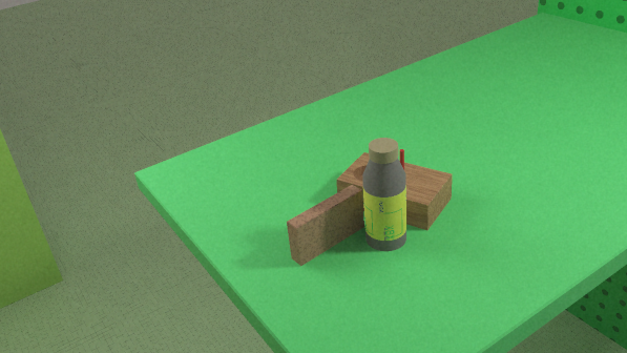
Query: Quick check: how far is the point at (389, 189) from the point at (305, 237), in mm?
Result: Approx. 102mm.
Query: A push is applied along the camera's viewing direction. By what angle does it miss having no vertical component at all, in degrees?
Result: Approx. 33 degrees.
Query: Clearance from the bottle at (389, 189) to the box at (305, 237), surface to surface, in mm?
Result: Approx. 9mm.
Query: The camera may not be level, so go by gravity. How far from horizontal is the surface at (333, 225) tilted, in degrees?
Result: Approx. 90 degrees.
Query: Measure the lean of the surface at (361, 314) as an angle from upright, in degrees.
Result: Approx. 90 degrees.
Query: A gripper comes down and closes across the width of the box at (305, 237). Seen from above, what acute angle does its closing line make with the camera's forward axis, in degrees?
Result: Approx. 40 degrees.
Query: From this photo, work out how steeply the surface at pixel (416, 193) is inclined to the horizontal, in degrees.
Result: Approx. 0 degrees.
